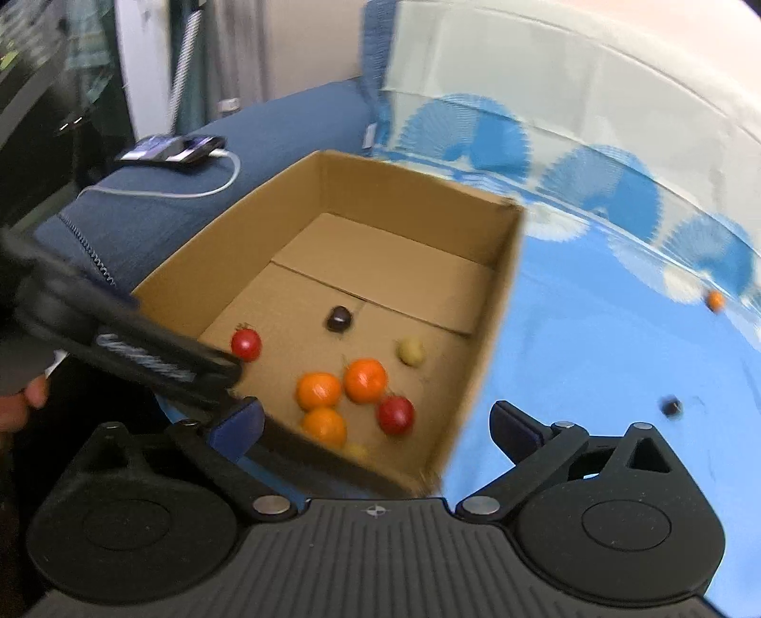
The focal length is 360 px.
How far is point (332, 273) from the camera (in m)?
0.429
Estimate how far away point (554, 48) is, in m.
0.451
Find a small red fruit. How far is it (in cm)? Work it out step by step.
Position in the image: (395, 412)
Edge pixels: (395, 395), (395, 434)
Apparent size = 434 − 395 = 39 px
Real size ≈ 3.3 cm
Distance = focal length × real size ÷ apparent size = 360 × 3.3 ÷ 39 = 30.5 cm
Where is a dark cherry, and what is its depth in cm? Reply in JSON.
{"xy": [339, 320], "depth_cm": 36.3}
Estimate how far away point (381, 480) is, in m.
0.184
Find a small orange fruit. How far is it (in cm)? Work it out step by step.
Position in the image: (365, 378)
Edge pixels: (343, 381), (387, 381)
Apparent size = 387 − 343 = 44 px
Real size ≈ 3.7 cm
Distance = focal length × real size ÷ apparent size = 360 × 3.7 ÷ 44 = 30.3 cm
